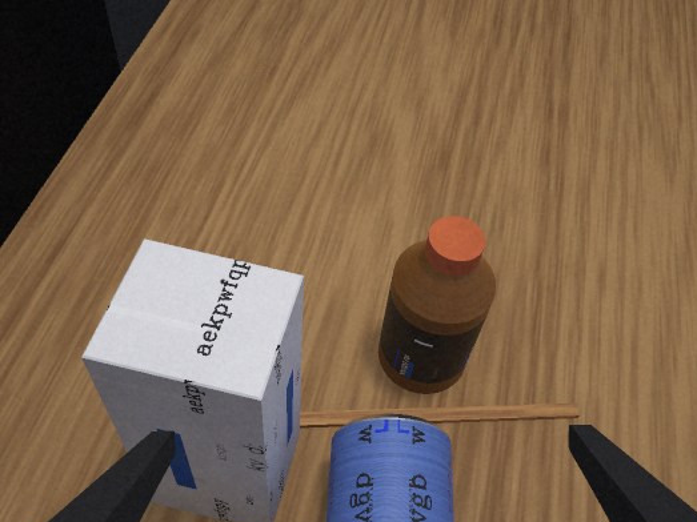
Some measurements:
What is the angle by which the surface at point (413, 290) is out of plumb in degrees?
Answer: 34°.
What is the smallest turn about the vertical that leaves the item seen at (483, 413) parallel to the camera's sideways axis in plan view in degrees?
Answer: 3°.
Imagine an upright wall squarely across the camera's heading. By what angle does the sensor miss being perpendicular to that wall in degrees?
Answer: 37°.
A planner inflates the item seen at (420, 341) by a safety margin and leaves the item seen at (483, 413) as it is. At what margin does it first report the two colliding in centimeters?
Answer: 1.1 cm.
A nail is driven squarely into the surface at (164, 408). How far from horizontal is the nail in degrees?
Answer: 0°.
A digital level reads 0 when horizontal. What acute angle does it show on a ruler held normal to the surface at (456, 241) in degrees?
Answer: 90°.
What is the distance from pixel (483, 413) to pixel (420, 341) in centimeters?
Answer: 7.6 cm.
